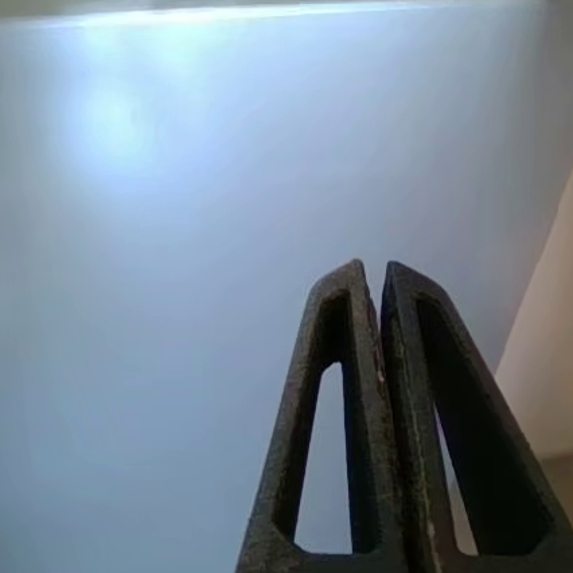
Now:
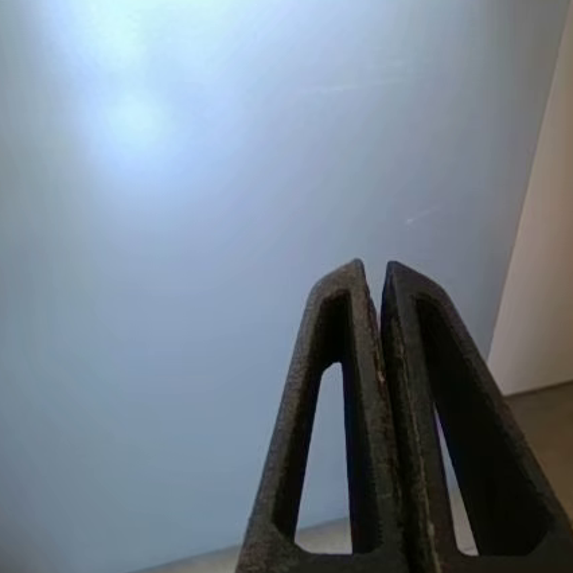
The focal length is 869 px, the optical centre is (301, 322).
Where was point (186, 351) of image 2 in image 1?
[133, 436]
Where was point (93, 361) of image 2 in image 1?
[25, 443]
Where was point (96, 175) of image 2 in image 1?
[37, 253]
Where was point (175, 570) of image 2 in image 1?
out of view
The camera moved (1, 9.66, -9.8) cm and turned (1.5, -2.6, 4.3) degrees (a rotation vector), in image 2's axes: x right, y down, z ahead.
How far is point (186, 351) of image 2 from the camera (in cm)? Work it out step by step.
Same point in image 1: (133, 436)
Lens distortion: small
Without the rotation = (133, 436) rotated by (-1.5, 2.6, -4.3) degrees = (183, 469)
Parallax in y = 469 - 351 = 118 px
Pixels from centre = 469 - 322 = 147 px
Depth = (focal length × move down - pixels from centre × move ahead) / parallax = (869 × 9.66 - 147 × (-9.8)) / 118 = (8394.54 - (-1440.6)) / 118 = 9835.14 / 118 = 83.3 cm
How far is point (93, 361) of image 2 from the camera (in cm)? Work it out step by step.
Same point in image 1: (25, 443)
Lens distortion: small
Without the rotation = (25, 443) rotated by (-1.5, 2.6, -4.3) degrees = (77, 483)
Parallax in y = 483 - 361 = 122 px
Pixels from centre = 483 - 322 = 161 px
Depth = (focal length × move down - pixels from centre × move ahead) / parallax = (869 × 9.66 - 161 × (-9.8)) / 122 = (8394.54 - (-1577.8)) / 122 = 9972.34 / 122 = 81.7 cm
